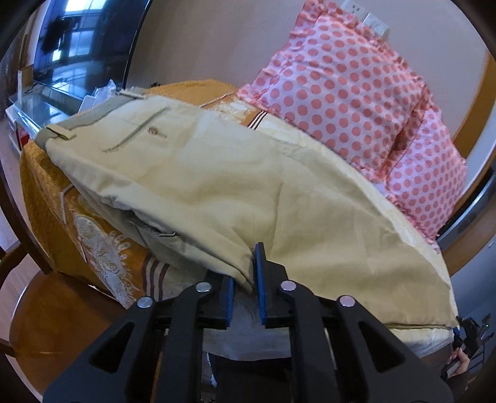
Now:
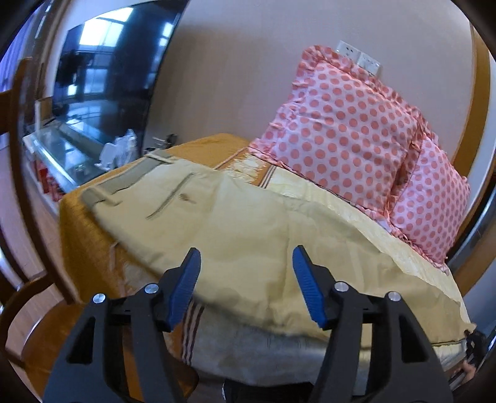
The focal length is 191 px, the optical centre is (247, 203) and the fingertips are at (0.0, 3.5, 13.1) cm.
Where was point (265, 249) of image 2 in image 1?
[251, 191]
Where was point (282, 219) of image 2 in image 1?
[273, 161]
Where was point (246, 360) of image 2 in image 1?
[227, 338]
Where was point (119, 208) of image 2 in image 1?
[72, 143]
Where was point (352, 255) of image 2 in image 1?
[353, 212]
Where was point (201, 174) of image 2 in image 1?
[178, 109]
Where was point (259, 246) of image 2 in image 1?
[243, 187]
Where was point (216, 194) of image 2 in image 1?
[193, 129]
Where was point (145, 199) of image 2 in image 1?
[107, 133]
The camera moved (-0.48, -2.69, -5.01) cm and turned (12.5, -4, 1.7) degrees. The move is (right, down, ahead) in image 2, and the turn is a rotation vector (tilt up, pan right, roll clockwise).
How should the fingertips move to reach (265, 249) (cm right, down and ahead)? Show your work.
In image 1: (251, 191)
Lens distortion: too large to triangulate
Depth by eye ≈ 22.3 cm
Right of the camera ≈ 2.2 cm
Down from the camera ≈ 5.6 cm
From the fingertips = (right, down, depth) - fingertips = (2.2, 5.6, 22.3) - (0.0, 3.5, 13.1) = (2.2, 2.1, 9.2) cm
Would closing now pinch that exact spot? no
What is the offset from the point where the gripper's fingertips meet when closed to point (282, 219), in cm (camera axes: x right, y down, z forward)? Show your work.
In image 1: (273, 161)
Lens distortion: small
Without the rotation = (273, 161) rotated by (-12.5, 4, -1.7) degrees = (285, 202)
Disparity in y = 202 - 219 = -17 px
Pixels from centre = 202 - 203 = -1 px
Depth = (focal length · move down - pixels from centre · move ahead) / disparity = (191 · (-2.69) - (-1) · (-5.01)) / (-17) = (-513.79 - 5.01) / (-17) = -518.8 / (-17) = 30.5 cm
Right of the camera = (x - centre x) · depth / focal length = (282 - 247) · 30.5 / 191 = 5.6 cm
Down from the camera = (y - centre y) · depth / focal length = (219 - 203) · 30.5 / 191 = 2.6 cm
From the fingertips = (right, down, depth) - fingertips = (5.6, 2.6, 30.5) - (0.0, 3.5, 13.1) = (5.6, -0.9, 17.4) cm
Would closing now pinch that exact spot? no
